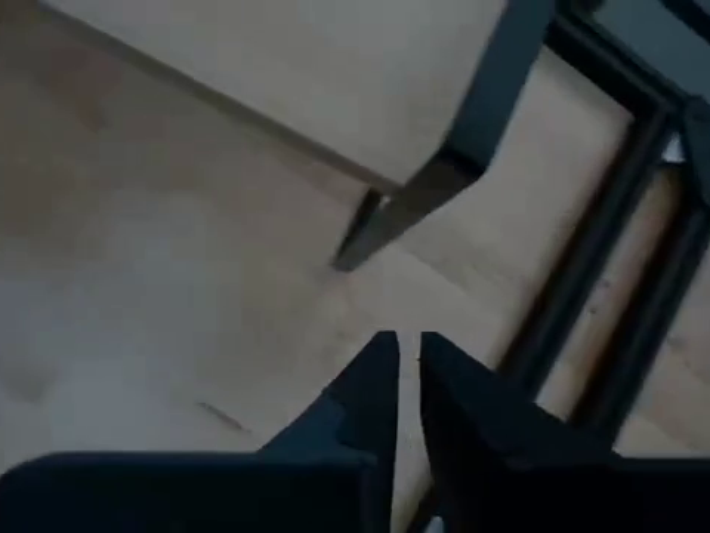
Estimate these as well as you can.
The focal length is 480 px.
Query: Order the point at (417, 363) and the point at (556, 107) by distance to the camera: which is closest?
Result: The point at (417, 363).
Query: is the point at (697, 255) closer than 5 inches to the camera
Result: No.
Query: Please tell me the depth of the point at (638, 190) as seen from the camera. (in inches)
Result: 12.0 inches.
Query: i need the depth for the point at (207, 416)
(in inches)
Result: 10.1 inches.
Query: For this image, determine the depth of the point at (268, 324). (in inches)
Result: 10.6 inches.
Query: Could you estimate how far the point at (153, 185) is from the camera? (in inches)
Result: 10.4 inches.
